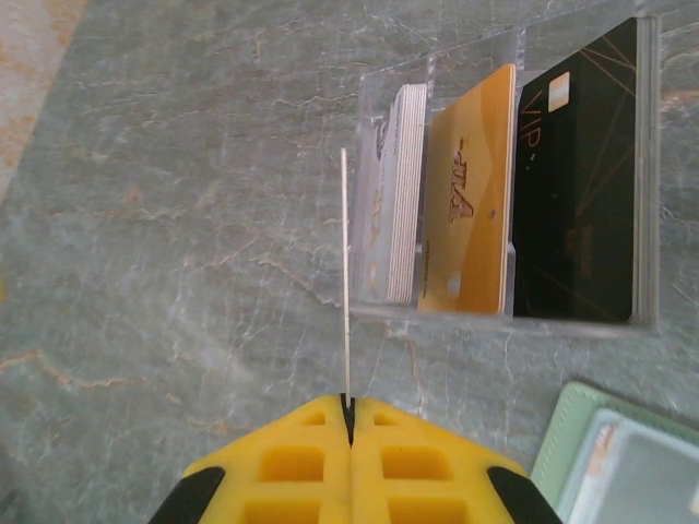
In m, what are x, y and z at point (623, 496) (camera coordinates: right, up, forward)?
(0.101, -0.089, 0.159)

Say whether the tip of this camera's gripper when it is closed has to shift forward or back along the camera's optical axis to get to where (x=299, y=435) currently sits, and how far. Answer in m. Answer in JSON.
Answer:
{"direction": "back", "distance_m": 0.021}

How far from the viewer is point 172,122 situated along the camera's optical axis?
0.995 feet

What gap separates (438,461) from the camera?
2.72 inches

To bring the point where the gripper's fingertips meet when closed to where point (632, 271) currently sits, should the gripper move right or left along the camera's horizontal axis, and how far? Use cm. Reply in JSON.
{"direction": "right", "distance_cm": 7.2}

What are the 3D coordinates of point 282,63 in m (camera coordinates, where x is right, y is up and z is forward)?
(-0.045, 0.121, 0.265)

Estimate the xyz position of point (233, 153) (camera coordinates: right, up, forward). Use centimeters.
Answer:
(-7.7, 6.7, 27.2)

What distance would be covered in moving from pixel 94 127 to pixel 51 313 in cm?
15.4

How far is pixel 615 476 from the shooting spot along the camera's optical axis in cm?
16.1

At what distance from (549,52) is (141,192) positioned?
273 mm

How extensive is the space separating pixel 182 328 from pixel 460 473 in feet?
0.798

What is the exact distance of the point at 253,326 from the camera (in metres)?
0.246

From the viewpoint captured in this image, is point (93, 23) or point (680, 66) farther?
point (93, 23)

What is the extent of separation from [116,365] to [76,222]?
12.6cm

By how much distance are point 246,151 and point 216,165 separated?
0.025 m

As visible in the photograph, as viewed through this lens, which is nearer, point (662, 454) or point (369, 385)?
point (662, 454)

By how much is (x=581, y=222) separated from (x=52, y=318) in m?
0.374

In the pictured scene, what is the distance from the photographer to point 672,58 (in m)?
0.172

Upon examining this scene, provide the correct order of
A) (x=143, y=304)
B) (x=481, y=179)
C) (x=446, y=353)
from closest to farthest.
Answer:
(x=481, y=179), (x=446, y=353), (x=143, y=304)

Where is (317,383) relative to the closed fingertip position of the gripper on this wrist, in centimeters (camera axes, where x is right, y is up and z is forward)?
(-1.9, -3.0, 12.9)

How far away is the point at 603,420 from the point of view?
6.49 inches

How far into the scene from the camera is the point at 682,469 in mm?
152

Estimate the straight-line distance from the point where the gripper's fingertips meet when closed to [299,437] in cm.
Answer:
2.4

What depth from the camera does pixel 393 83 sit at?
0.227 m

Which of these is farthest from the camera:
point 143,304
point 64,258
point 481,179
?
point 64,258

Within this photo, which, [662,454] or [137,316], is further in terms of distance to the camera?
[137,316]

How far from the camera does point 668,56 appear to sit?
0.173m
